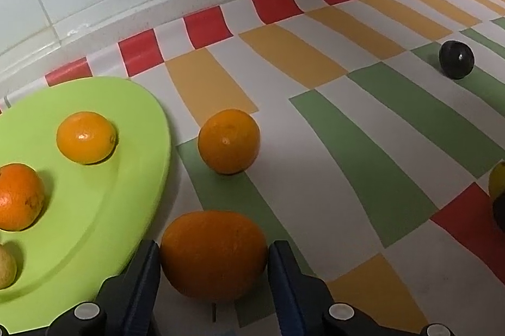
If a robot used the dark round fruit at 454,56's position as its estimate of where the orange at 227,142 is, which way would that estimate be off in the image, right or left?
Right
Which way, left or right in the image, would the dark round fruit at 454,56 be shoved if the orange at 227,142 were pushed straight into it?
Right
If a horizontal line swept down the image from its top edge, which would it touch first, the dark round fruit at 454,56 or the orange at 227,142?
The dark round fruit
